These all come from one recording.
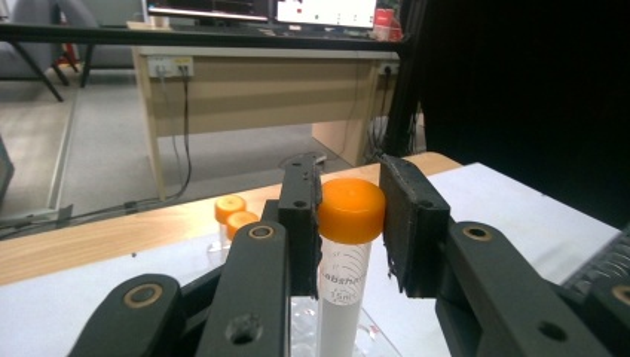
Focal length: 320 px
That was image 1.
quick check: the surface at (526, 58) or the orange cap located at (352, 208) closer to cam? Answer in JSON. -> {"value": "orange cap located at (352, 208)"}
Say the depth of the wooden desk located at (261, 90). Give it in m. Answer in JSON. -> {"value_m": 1.5}
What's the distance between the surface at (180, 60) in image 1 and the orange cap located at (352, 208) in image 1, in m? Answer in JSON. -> {"value_m": 1.4}
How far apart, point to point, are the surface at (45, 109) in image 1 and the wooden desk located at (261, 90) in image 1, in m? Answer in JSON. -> {"value_m": 2.1}
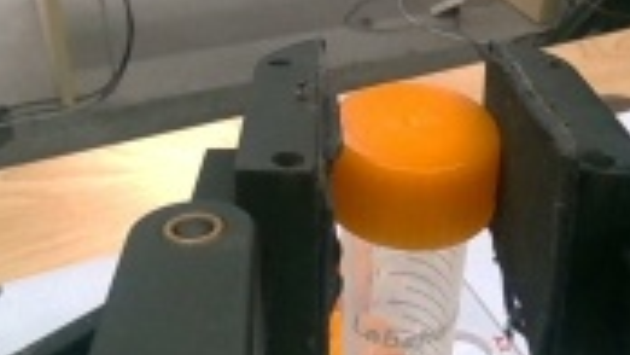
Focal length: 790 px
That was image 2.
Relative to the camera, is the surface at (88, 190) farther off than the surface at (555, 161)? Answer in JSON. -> {"value": true}
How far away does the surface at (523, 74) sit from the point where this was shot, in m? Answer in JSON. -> {"value_m": 0.1}
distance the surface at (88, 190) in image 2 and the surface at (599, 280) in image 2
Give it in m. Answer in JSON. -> {"value_m": 0.3}
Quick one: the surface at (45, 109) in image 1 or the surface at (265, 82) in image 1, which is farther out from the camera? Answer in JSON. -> {"value": "surface at (45, 109) in image 1"}
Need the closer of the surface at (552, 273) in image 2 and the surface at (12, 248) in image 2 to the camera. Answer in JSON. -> {"value": "surface at (552, 273) in image 2"}
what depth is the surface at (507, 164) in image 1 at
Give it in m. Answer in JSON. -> {"value_m": 1.2}
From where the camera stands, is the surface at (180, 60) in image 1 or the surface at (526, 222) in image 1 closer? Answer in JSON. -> {"value": "surface at (526, 222) in image 1"}
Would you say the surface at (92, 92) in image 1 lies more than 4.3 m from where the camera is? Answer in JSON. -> {"value": false}
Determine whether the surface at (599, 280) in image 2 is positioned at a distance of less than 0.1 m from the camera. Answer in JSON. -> {"value": true}
